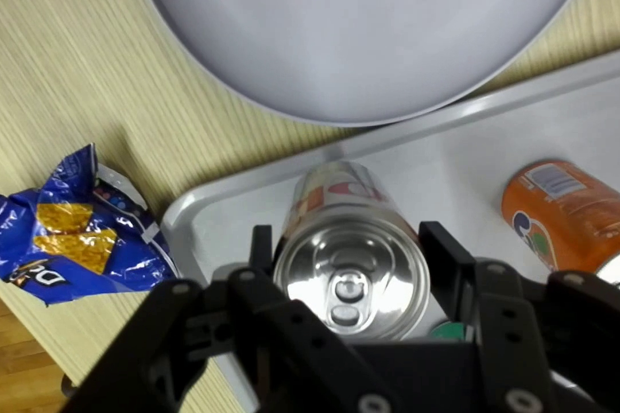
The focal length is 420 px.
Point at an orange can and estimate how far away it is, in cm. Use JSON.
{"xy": [570, 212], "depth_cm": 23.1}
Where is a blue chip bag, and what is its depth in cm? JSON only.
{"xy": [76, 236], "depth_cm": 27.4}
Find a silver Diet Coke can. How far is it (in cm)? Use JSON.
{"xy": [351, 287], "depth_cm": 14.9}
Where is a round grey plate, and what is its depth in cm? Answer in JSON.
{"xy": [357, 58], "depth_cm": 26.5}
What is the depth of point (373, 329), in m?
0.153
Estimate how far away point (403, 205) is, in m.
0.306
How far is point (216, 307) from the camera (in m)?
0.116
